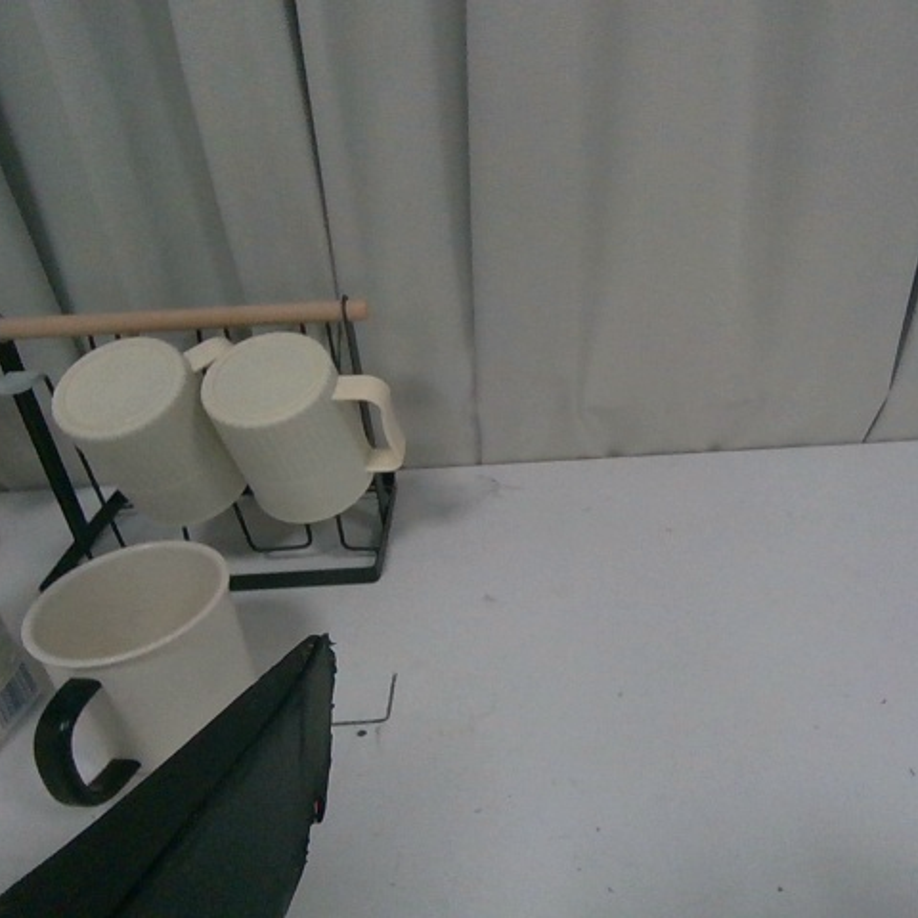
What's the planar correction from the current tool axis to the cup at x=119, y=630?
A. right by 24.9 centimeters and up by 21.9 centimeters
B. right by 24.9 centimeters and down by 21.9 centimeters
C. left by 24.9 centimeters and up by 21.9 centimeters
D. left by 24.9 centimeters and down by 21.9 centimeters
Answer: D
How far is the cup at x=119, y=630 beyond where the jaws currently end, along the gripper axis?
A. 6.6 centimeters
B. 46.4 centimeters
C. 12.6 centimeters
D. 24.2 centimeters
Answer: D
